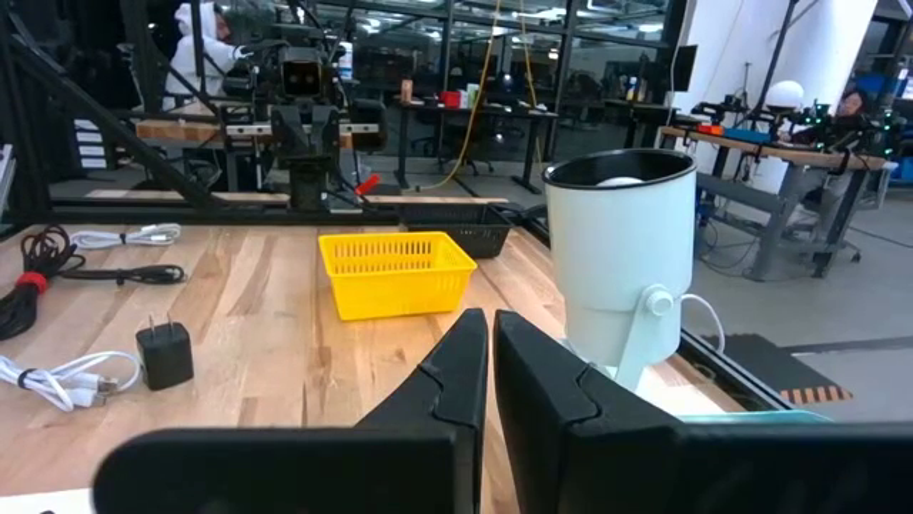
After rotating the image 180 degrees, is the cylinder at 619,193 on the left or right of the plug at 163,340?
left

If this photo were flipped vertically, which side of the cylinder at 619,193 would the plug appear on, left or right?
left

